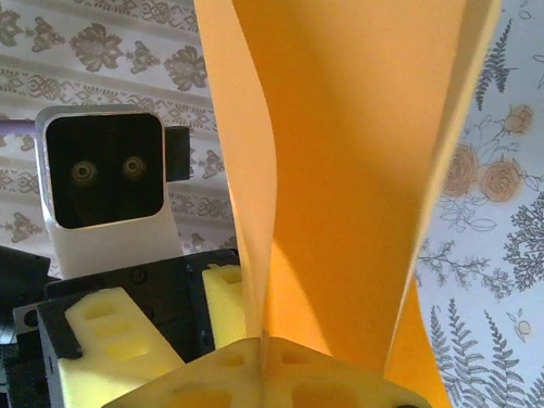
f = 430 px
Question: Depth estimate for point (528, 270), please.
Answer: About 251 mm.

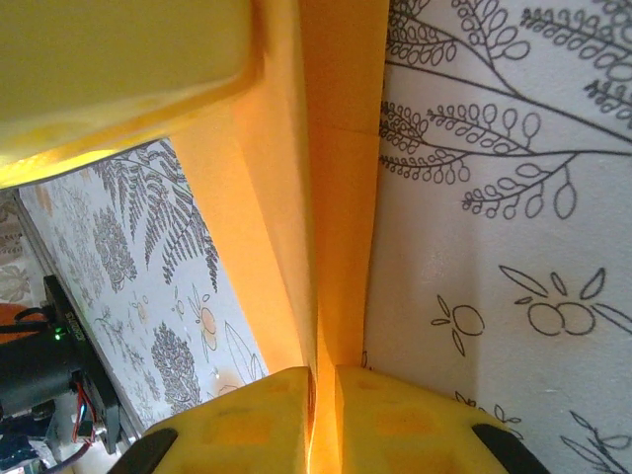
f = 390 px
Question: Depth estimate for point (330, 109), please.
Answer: About 74 mm.

